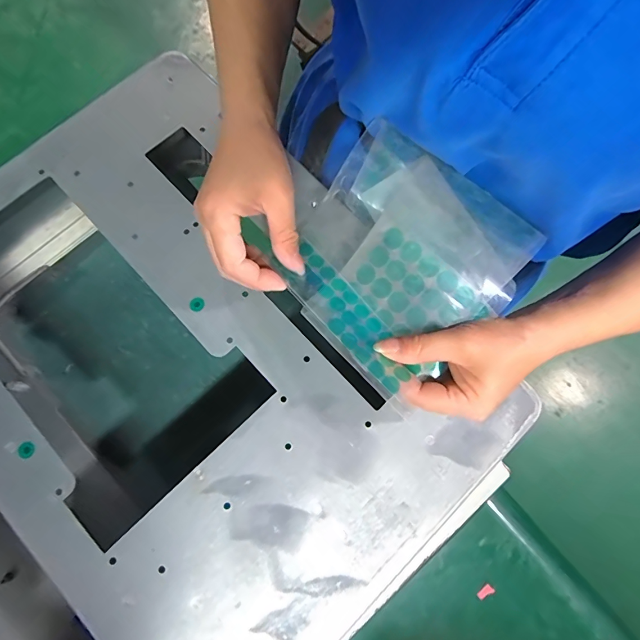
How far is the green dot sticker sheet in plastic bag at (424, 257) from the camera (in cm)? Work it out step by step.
Edges: (477, 185), (327, 338)
Actual span ≈ 14.7 cm
Span in pixels = √((477 - 327)² + (338 - 185)²) = 214 px
Focal length ≈ 410 px
Depth = focal length · actual span / span in pixels = 410 · 14.7 / 214 = 28.2 cm
